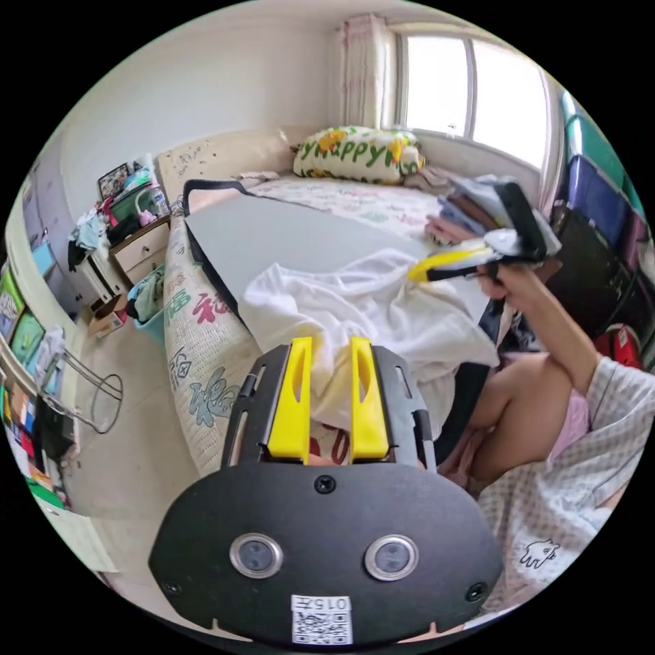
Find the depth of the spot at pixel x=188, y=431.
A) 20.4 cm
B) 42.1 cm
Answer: A)
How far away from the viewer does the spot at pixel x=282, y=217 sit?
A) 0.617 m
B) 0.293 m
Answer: A)
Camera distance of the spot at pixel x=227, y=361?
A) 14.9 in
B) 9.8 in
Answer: B)
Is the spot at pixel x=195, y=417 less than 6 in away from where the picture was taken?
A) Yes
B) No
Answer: B)
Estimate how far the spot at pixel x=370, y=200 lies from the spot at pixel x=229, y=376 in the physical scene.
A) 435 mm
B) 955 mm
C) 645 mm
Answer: B)
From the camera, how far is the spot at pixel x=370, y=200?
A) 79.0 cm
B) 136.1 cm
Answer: A)
